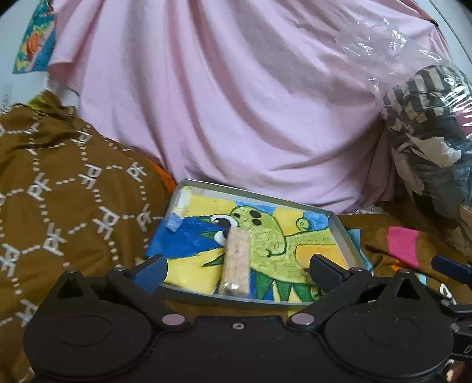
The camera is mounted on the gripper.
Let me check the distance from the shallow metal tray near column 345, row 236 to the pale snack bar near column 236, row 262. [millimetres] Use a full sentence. In the real scene, the shallow metal tray near column 345, row 236 and the pale snack bar near column 236, row 262 are separated by 263 mm, point to point.
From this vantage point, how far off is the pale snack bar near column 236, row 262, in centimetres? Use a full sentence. The camera is separated from the pale snack bar near column 236, row 262 by 29.9 cm.
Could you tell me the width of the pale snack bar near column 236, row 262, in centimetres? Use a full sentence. The pale snack bar near column 236, row 262 is approximately 3.7 cm in width.
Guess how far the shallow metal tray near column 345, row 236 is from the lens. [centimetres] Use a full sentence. The estimated depth of the shallow metal tray near column 345, row 236 from the camera is 42.7 cm.
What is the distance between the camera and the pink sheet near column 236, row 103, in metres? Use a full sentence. Looking through the camera, the pink sheet near column 236, row 103 is about 0.434 m away.
